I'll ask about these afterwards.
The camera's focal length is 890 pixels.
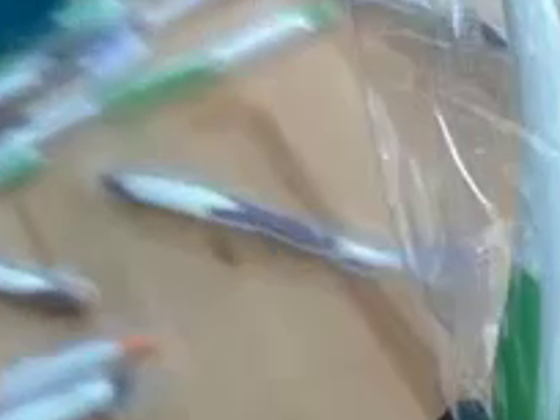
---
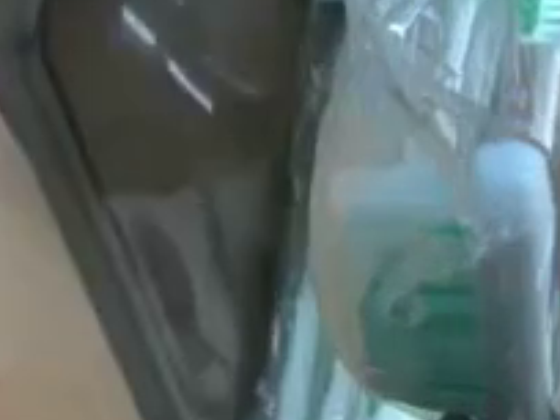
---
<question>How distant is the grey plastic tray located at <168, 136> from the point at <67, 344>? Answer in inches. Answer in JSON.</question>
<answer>{"estimate_in": 2.5}</answer>
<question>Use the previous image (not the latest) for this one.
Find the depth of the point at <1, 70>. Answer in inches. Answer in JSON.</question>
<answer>{"estimate_in": 19.1}</answer>
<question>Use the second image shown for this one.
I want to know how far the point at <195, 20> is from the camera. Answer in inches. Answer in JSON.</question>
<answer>{"estimate_in": 9.8}</answer>
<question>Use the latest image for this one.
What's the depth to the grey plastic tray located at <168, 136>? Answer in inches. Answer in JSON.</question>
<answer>{"estimate_in": 10.0}</answer>
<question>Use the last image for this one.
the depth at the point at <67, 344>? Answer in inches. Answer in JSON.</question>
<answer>{"estimate_in": 10.2}</answer>
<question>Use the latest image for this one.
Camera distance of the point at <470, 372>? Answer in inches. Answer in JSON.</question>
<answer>{"estimate_in": 3.9}</answer>
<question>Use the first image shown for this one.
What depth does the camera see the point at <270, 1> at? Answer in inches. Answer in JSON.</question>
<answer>{"estimate_in": 19.1}</answer>
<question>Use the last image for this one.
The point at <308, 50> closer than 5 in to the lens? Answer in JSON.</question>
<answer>{"estimate": false}</answer>
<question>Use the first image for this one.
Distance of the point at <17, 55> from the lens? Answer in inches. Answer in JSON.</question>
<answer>{"estimate_in": 19.2}</answer>
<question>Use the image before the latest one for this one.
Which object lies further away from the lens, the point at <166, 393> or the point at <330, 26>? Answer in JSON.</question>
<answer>{"estimate": "point at <330, 26>"}</answer>
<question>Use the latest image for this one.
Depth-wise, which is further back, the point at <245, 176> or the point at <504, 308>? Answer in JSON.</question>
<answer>{"estimate": "point at <245, 176>"}</answer>
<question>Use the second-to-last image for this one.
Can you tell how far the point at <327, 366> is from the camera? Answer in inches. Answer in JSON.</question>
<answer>{"estimate_in": 13.5}</answer>
